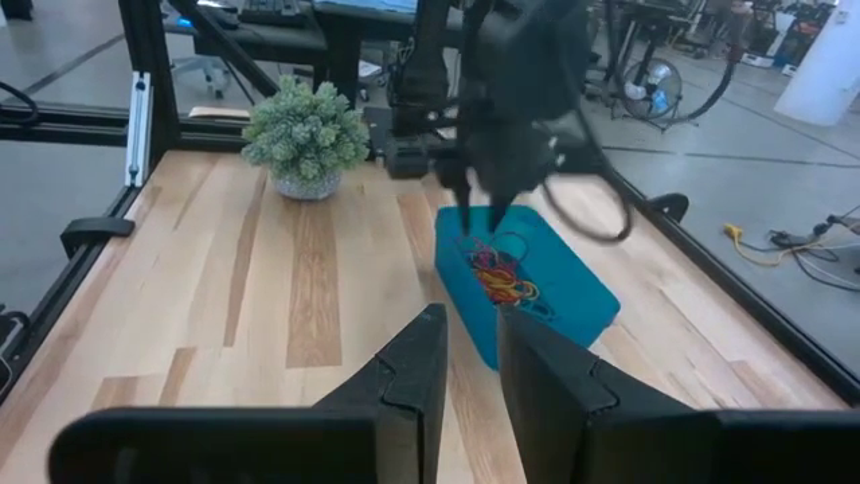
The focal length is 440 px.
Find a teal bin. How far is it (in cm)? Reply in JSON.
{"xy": [520, 257], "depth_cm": 53.3}
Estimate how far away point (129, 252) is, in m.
0.442
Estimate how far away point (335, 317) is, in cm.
41.6
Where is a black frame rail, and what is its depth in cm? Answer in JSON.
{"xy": [82, 125], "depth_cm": 60.8}
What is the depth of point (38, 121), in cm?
59.3
